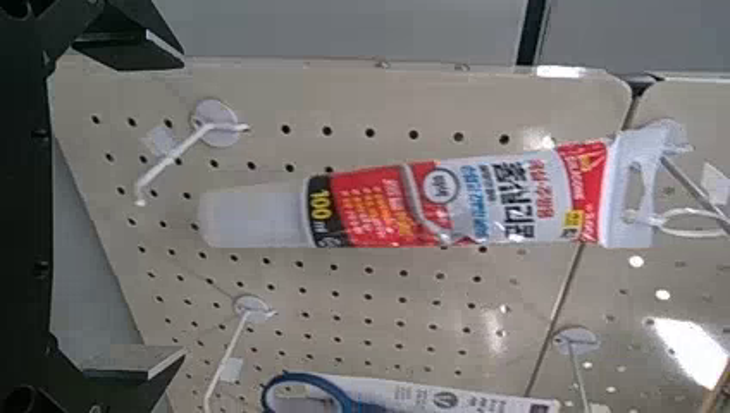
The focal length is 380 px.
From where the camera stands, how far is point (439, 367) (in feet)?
1.166

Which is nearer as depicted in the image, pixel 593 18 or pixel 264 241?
pixel 264 241

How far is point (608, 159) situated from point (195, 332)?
0.381 m

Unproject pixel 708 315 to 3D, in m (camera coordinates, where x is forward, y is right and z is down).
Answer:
(0.288, 0.265, 0.082)

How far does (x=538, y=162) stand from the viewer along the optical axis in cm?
15.6

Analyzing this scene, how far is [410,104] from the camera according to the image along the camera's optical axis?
0.775 feet

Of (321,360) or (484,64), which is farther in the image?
(321,360)

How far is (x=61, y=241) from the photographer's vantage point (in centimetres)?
37.5

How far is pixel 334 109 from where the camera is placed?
0.244 meters

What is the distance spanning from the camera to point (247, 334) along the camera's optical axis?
1.204 feet

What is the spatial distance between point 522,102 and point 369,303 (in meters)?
0.200

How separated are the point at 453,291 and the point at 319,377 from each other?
126 millimetres

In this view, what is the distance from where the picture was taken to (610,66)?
0.248m

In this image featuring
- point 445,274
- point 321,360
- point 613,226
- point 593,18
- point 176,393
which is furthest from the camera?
point 176,393

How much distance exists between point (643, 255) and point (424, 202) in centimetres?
20.8

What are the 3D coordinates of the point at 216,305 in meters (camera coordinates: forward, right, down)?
(0.353, -0.143, 0.090)

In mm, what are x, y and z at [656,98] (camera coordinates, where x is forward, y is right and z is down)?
(217, 170, -66)

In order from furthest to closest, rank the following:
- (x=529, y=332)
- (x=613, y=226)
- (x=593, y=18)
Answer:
(x=529, y=332) > (x=593, y=18) > (x=613, y=226)

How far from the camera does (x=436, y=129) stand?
0.242 m

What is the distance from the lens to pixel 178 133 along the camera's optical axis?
0.267 m

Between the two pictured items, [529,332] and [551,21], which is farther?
[529,332]

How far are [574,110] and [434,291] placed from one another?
168mm

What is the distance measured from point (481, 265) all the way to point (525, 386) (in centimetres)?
15.6
